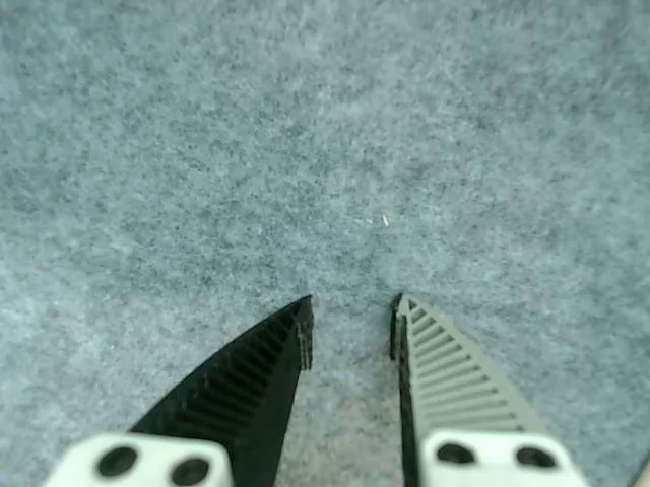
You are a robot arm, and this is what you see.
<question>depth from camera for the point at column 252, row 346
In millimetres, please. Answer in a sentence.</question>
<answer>The z-distance from the camera to the point at column 252, row 346 is 100 millimetres.</answer>
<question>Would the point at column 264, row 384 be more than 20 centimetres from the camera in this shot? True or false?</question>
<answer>false</answer>
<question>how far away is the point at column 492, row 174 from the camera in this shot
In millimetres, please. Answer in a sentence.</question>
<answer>From the lens, the point at column 492, row 174 is about 109 millimetres away.</answer>
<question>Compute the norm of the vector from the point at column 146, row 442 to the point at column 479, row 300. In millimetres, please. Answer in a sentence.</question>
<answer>Going straight from the point at column 146, row 442 to the point at column 479, row 300 covers 83 millimetres.</answer>
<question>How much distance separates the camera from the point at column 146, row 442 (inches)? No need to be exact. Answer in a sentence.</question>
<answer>The point at column 146, row 442 has a depth from the camera of 3 inches.</answer>
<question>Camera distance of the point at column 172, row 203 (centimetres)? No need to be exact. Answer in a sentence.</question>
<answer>From the lens, the point at column 172, row 203 is about 11 centimetres away.</answer>
